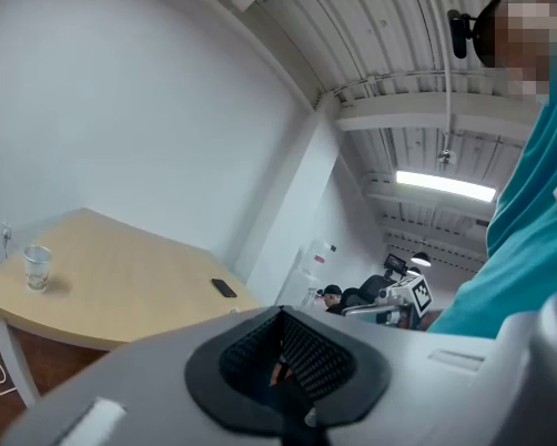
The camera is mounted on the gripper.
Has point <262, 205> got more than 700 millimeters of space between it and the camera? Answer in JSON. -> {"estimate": true}
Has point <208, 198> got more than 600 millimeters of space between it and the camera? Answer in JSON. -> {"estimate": true}
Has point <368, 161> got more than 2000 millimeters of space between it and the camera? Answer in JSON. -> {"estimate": true}
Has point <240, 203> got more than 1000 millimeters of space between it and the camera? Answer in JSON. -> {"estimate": true}
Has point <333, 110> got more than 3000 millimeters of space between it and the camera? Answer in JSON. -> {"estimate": false}
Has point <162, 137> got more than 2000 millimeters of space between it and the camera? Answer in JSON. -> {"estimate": false}
